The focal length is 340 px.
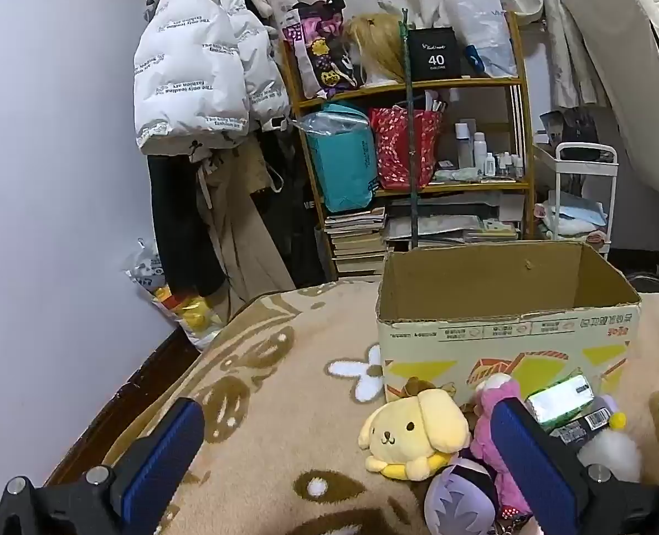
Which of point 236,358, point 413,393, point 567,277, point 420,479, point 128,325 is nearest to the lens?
point 420,479

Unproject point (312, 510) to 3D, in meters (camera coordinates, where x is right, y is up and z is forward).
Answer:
(-0.017, -0.196, 0.226)

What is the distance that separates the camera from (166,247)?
96.9 centimetres

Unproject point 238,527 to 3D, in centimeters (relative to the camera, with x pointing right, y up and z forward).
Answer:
(-8.2, -21.6, 22.0)

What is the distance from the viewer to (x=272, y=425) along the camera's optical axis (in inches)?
12.79

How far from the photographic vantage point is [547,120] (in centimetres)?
79.3

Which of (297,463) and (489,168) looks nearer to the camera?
(297,463)

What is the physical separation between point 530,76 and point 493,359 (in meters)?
1.19

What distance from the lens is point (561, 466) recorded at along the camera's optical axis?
0.06 meters

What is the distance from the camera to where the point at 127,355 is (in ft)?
3.38

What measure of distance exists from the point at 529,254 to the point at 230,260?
942 millimetres

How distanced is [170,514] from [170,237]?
0.85m

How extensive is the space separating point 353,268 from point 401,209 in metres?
0.26

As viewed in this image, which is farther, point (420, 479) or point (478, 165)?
point (478, 165)

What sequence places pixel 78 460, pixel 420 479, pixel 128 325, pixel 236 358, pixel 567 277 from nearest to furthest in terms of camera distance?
pixel 420 479, pixel 567 277, pixel 236 358, pixel 78 460, pixel 128 325

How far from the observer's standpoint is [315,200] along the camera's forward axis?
1.08 metres

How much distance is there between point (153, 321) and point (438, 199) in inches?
42.81

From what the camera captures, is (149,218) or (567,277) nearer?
(567,277)

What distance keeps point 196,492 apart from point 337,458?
0.15 metres

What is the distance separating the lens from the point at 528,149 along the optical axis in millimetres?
824

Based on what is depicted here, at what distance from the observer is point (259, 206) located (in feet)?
3.73

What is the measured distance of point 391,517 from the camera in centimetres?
21.0

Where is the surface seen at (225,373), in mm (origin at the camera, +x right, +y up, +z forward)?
(-140, -138, 426)
